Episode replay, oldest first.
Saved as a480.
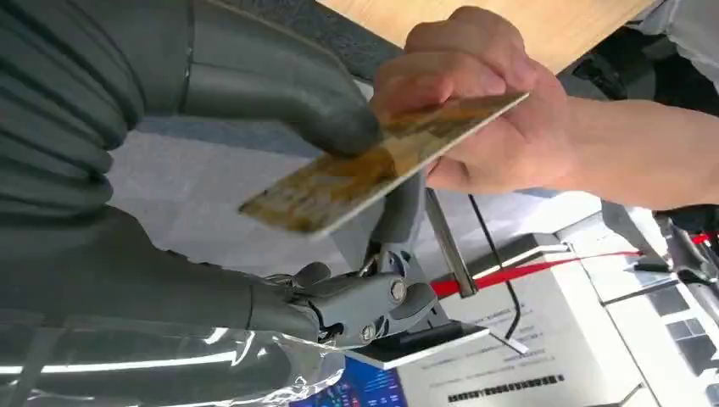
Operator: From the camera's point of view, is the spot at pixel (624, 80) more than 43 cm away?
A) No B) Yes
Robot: B
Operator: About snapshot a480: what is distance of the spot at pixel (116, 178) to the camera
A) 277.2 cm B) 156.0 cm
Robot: B
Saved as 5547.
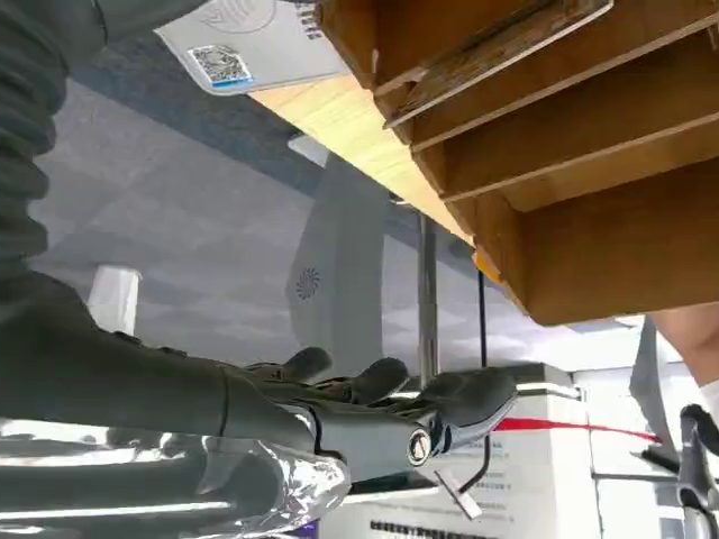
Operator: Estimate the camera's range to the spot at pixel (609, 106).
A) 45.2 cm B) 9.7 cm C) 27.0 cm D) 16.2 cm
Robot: D
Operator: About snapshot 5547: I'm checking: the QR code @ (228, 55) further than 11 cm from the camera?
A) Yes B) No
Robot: A
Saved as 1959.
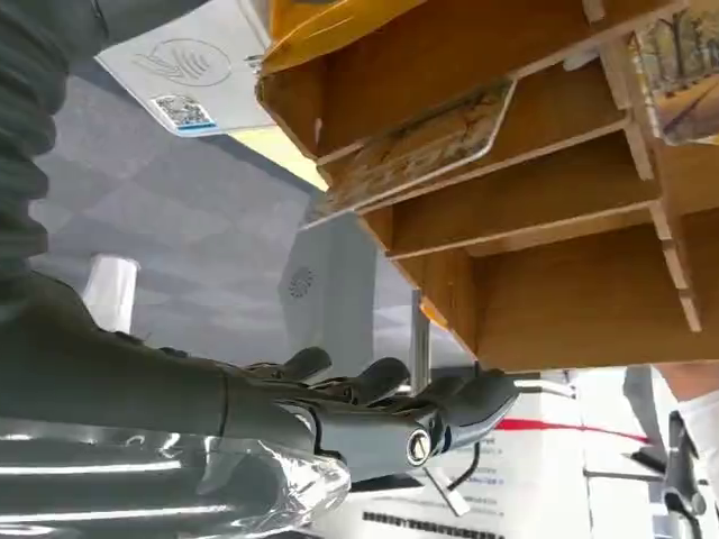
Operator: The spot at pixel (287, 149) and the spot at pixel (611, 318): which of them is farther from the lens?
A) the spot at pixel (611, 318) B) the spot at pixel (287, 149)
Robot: B
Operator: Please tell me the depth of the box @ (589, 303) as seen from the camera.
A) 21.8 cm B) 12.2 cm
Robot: A
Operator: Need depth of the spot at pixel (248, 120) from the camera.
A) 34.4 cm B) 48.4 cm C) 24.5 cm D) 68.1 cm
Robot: C
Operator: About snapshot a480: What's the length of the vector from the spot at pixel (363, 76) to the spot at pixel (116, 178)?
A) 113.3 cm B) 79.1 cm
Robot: A
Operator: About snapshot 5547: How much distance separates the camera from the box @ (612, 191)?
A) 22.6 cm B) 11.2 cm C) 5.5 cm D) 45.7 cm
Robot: A
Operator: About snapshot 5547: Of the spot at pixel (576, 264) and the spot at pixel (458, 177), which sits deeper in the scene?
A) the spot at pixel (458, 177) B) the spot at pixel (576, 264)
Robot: B
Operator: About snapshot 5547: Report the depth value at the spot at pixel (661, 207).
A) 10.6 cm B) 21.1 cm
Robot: B
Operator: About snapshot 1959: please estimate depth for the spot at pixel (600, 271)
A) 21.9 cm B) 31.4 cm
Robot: A
